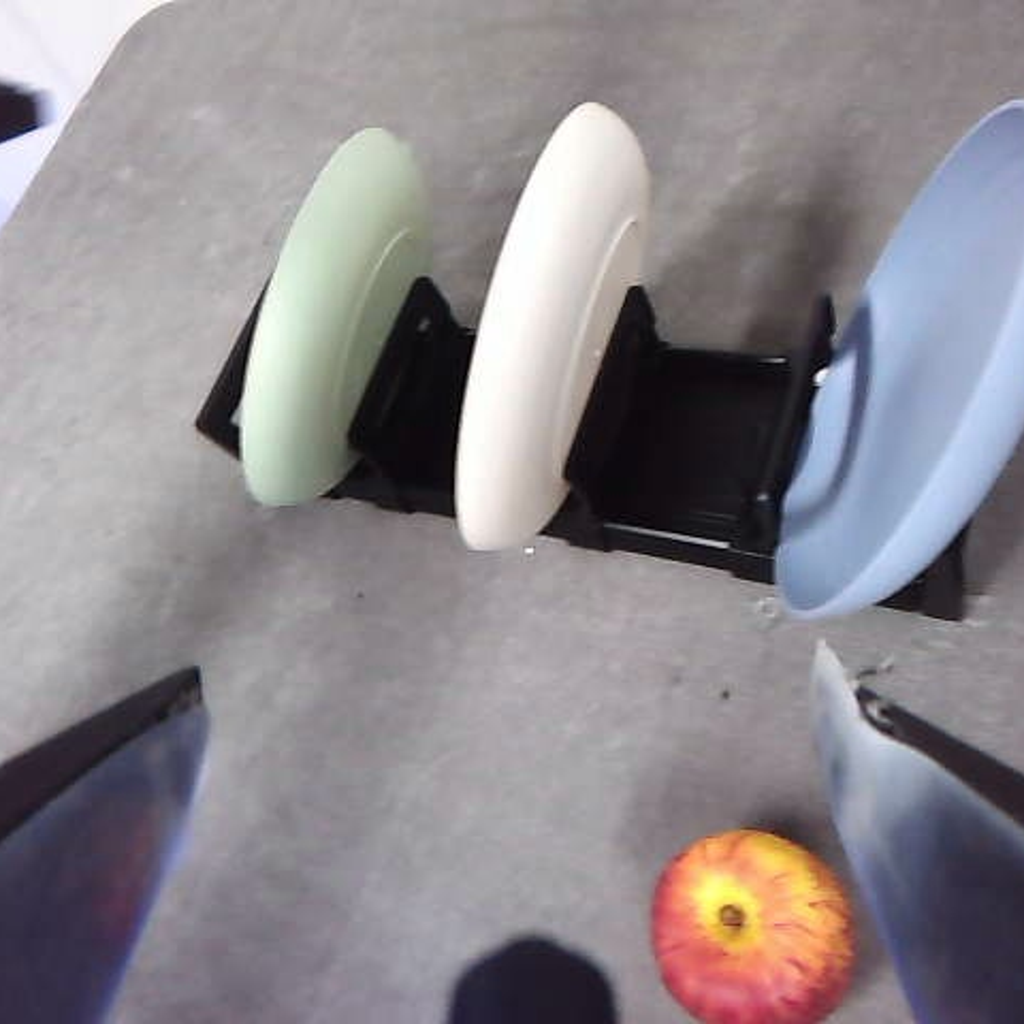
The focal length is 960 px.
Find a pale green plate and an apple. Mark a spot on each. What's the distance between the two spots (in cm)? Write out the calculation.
Pale green plate: at (357, 246), depth ≈ 42.7 cm
Apple: at (749, 907), depth ≈ 34.4 cm
Gap across the image ≈ 30.1 cm
Depth gap = 42.7 − 34.4 = 8.3 cm
Straight-line distance = √(gap across the image² + depth gap²) = √(30.1² + 8.3²) = 31.2 cm
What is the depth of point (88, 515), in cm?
67.2
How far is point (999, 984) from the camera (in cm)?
9.3
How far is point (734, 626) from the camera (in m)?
0.452
